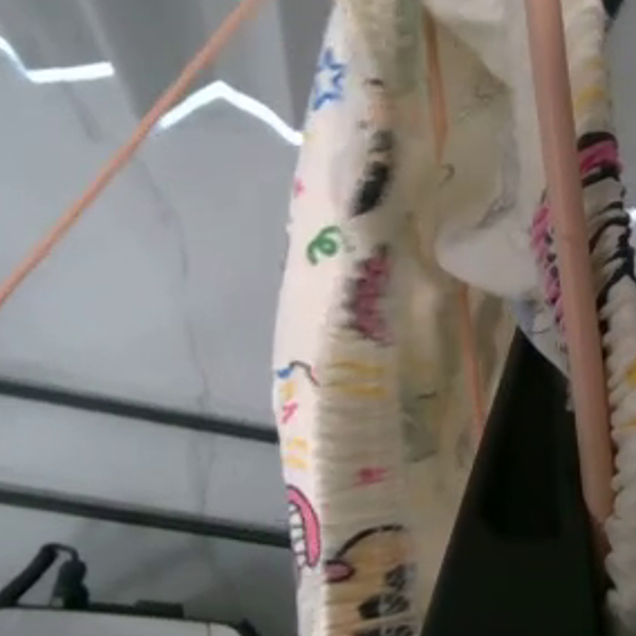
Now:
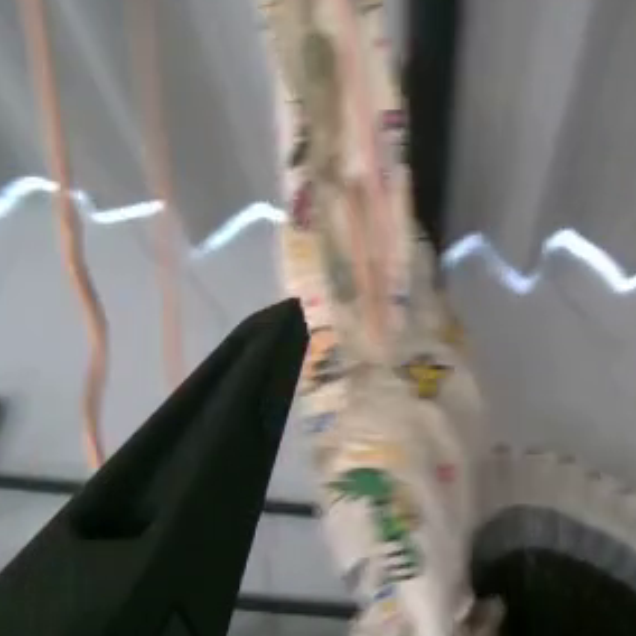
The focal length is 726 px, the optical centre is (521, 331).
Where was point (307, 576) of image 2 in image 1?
[248, 503]
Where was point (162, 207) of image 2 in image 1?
[109, 73]
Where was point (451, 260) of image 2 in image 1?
hidden
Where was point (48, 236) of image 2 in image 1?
out of view
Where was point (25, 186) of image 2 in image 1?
out of view
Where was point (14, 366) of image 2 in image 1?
out of view
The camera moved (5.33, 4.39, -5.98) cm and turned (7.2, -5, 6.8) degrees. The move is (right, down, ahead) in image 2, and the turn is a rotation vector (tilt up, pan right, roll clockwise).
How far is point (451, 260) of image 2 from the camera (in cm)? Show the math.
Match in image 1: hidden, so can't triangulate
Estimated depth ≈ 135.1 cm
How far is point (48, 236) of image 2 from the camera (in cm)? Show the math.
Match in image 1: out of view, so can't triangulate
Estimated depth ≈ 126.9 cm
